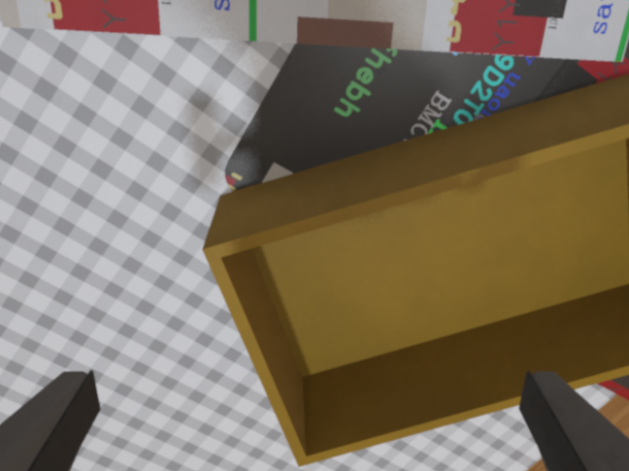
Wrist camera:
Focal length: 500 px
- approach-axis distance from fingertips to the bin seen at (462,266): 16.0 cm
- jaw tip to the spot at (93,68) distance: 19.3 cm
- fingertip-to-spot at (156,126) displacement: 7.9 cm to the left; 3.0 cm up; 15.4 cm forward
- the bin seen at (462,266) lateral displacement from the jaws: 8.4 cm to the right
